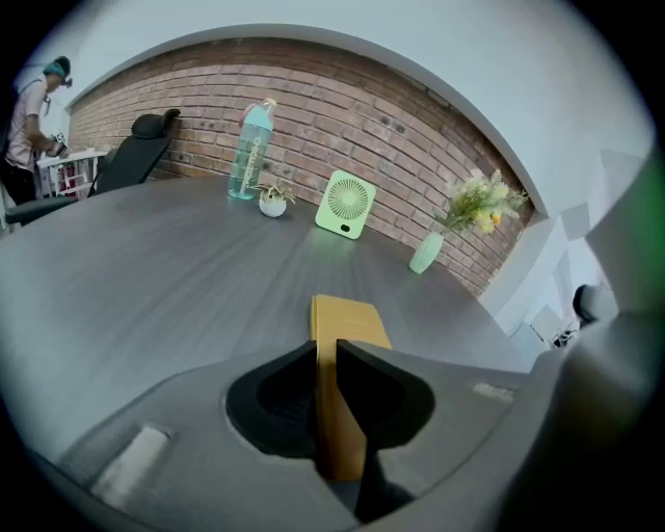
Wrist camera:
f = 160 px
Query: How far from the camera would you say the flat yellow rectangular calculator at (348, 318) is? Measure in cm.
Result: 15 cm
Query: Estimate the distance that separates the flat yellow rectangular calculator at (348, 318) and point (203, 289). Measure in cm.
Result: 14 cm
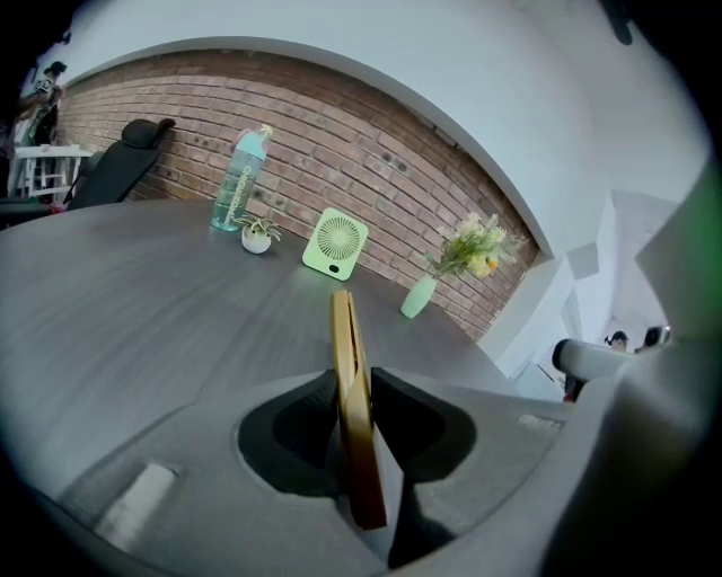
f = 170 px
Query: How far from the camera would you say point (425, 291) is? Measure in cm.
Result: 44 cm
Query: Estimate the distance that separates point (313, 370) and point (248, 205). Measure in cm.
Result: 70 cm
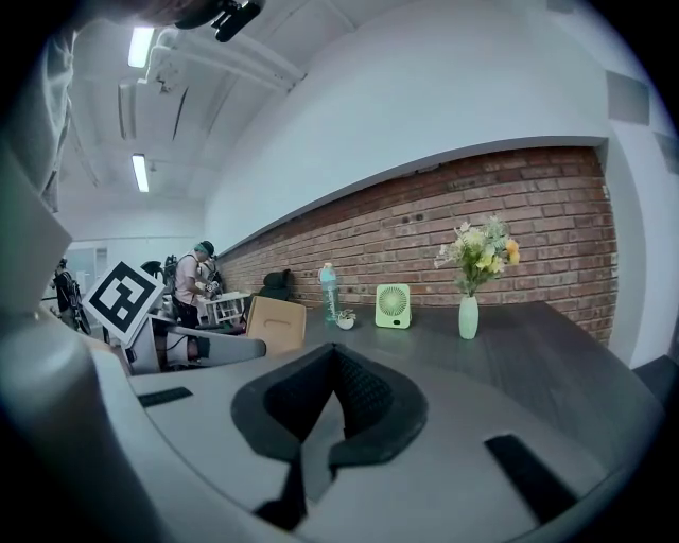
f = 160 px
Query: How far from the camera would you say the cardboard box at (277, 323) is? Measure in cm.
Result: 21 cm
Query: Estimate the distance that separates point (347, 277) and the cardboard box at (277, 323). Measure in cm.
Result: 82 cm
